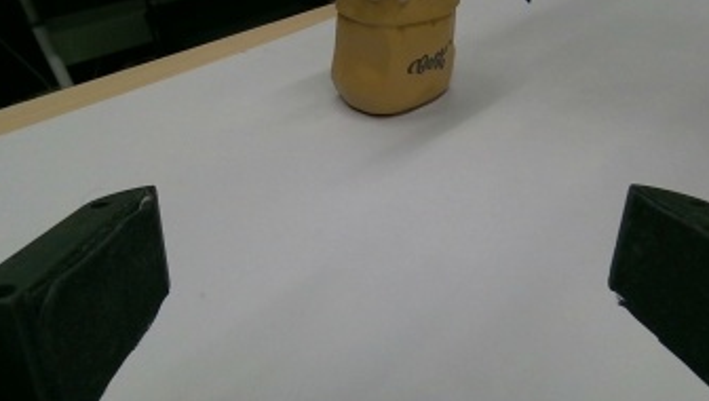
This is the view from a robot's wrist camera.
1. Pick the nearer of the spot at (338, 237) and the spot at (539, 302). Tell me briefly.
Closer: the spot at (539, 302)
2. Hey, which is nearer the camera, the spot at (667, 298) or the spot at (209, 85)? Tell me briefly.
The spot at (667, 298).
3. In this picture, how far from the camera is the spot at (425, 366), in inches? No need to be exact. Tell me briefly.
The spot at (425, 366) sits about 6 inches away.
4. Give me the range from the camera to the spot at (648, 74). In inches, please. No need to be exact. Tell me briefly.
Roughly 13 inches.
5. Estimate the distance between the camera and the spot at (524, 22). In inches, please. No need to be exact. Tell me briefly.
It's roughly 17 inches from the lens.
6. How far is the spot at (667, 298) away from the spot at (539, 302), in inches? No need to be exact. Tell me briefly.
I'd say 5 inches.
